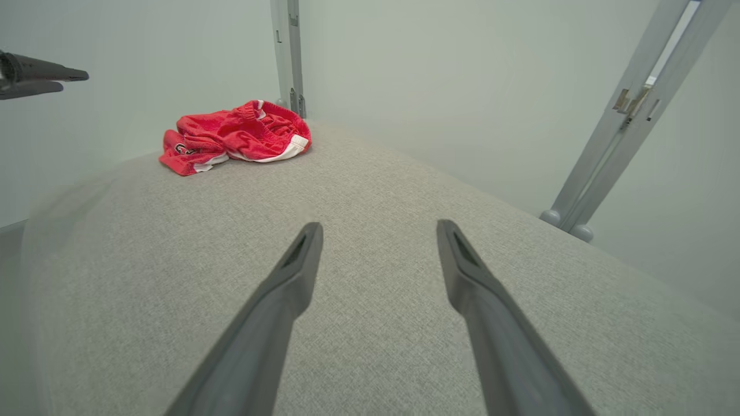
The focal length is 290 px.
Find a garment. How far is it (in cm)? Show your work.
Pixel: (255, 133)
Edges: (164, 147), (305, 123)
Apparent span = √((305 − 164)² + (147 − 123)²) = 143 px
Real span ≈ 22.5 cm
Distance = focal length × real span ÷ apparent span = 290 × 22.5 ÷ 143 = 45.6 cm
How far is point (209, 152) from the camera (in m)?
0.396
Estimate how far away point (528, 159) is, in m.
0.624
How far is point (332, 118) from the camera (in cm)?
106.1
